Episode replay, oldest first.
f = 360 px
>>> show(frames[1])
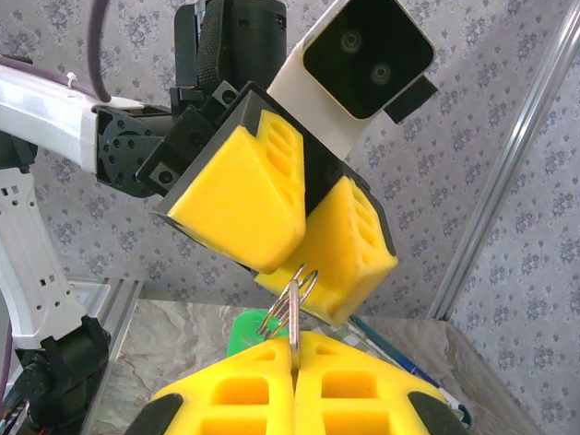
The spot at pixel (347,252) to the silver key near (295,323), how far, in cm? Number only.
3.8

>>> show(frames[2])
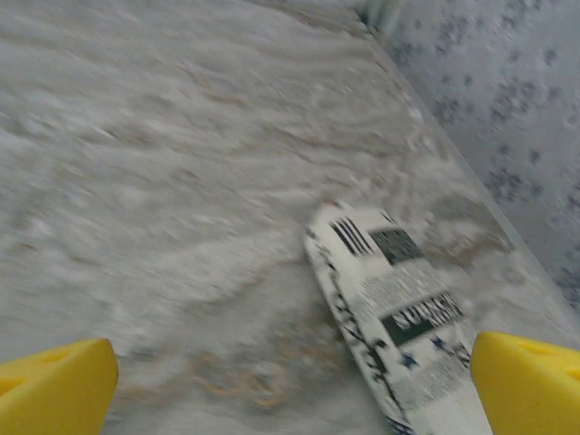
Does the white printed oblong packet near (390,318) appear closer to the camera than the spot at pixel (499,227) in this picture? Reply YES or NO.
YES

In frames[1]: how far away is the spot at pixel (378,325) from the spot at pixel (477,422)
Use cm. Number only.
25.3

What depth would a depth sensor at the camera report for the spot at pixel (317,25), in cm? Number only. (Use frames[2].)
41.4

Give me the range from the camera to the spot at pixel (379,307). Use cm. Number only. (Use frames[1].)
90.6

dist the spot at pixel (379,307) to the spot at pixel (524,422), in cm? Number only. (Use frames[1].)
35.9

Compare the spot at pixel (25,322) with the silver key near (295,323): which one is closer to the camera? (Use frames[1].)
silver key near (295,323)

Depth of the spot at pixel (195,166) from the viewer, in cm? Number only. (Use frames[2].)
24.7

